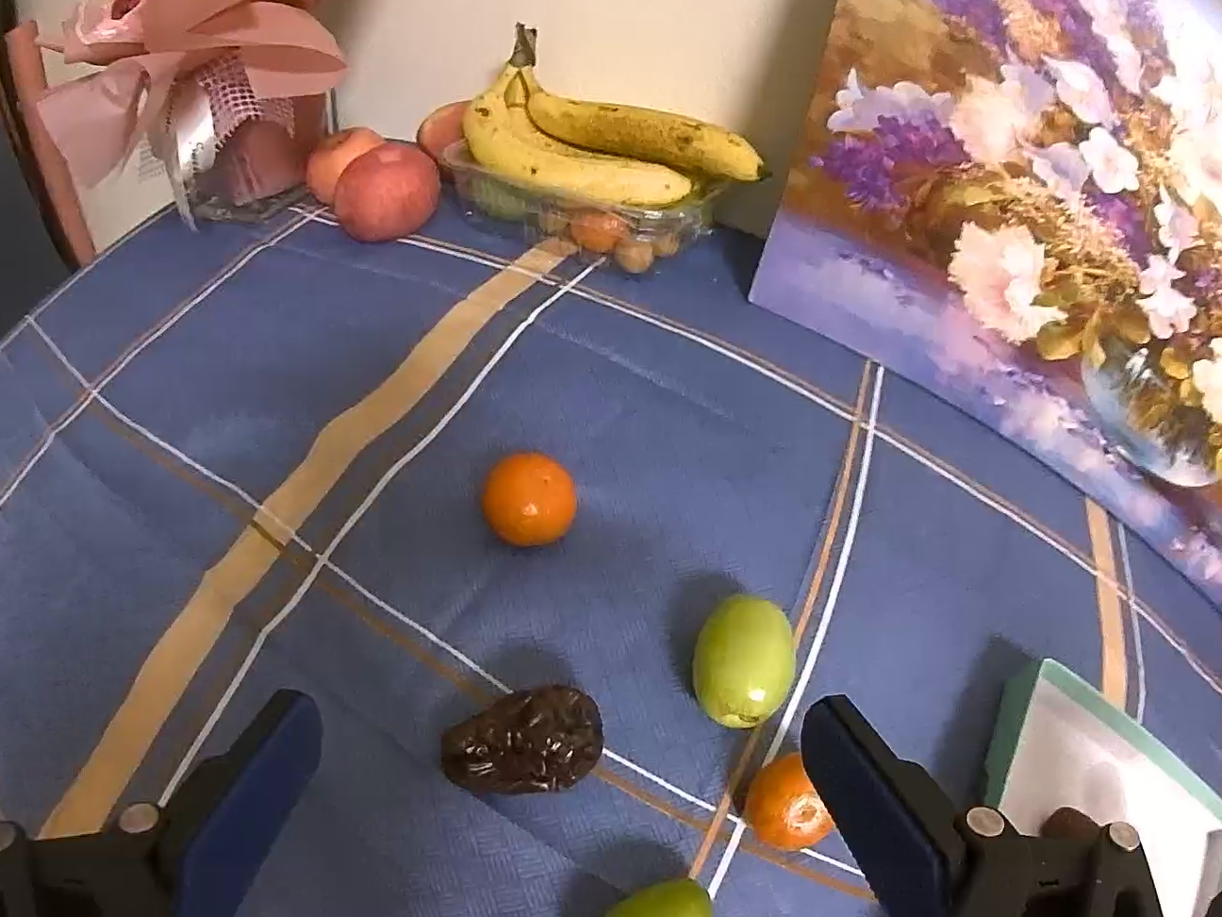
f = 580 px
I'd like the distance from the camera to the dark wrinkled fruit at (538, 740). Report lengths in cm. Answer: 17.8 centimeters from the camera.
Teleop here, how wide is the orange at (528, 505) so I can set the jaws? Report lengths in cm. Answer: 3.7 centimeters or so.
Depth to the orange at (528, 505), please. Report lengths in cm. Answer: The camera is 22.4 centimeters from the orange at (528, 505).
